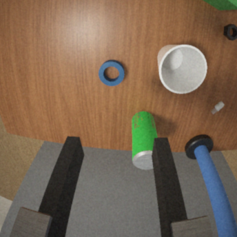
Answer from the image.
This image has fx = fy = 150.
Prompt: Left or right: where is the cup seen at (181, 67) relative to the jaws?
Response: Easy: right.

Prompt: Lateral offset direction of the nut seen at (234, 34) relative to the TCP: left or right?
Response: Right!

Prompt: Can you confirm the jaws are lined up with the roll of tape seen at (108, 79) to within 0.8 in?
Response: No

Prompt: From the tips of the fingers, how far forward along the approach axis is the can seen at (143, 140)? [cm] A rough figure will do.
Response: About 11 cm along the axis.

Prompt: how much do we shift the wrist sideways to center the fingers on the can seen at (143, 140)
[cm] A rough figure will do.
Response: 4 cm right, approximately.

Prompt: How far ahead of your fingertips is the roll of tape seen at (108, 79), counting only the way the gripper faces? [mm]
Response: 205 mm.

